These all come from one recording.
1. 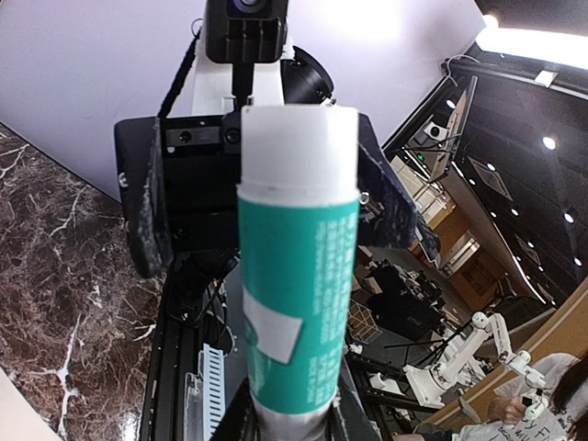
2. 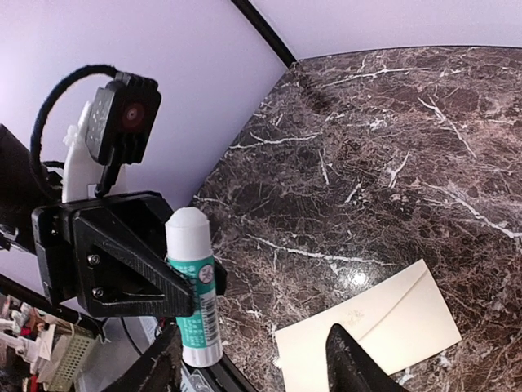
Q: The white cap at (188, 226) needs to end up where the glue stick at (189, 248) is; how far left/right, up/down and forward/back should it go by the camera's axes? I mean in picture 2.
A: 0 millimeters to the right; 10 millimeters down; 0 millimeters forward
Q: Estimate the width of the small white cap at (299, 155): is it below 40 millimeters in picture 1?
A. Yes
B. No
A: A.
